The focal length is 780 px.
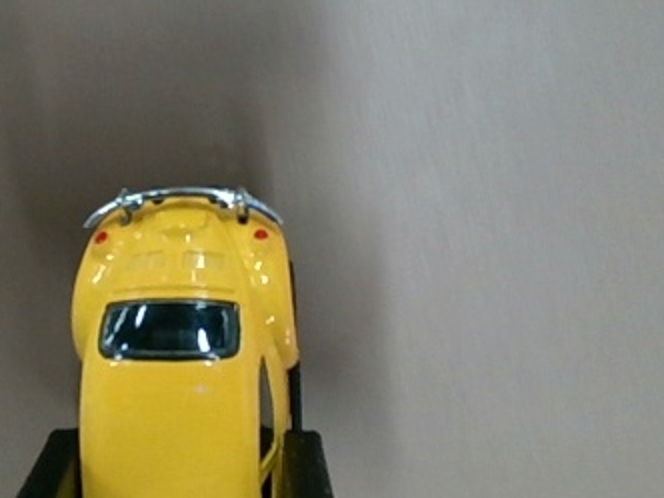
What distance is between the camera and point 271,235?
0.158 m

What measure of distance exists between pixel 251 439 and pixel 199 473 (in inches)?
0.44

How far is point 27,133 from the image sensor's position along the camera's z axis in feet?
0.550

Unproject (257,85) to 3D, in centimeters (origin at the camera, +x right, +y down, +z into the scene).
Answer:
(-1.7, -3.7, 17.1)

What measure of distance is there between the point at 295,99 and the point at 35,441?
10.6cm

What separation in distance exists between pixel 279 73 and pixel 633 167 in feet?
0.275

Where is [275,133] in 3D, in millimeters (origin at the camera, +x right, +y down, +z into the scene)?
(-13, -26, 174)

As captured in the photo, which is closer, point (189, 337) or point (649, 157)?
point (189, 337)

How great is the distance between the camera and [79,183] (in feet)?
0.565

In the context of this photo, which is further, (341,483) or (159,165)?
(341,483)

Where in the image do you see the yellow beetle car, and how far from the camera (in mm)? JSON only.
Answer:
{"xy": [181, 415], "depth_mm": 142}

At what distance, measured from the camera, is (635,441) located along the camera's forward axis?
0.205 meters

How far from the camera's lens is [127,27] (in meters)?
0.164

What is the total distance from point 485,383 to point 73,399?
100mm

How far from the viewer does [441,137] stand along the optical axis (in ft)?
0.586

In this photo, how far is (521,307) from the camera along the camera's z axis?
0.631 feet

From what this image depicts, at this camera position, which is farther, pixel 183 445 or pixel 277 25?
pixel 277 25

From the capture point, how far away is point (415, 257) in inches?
7.32
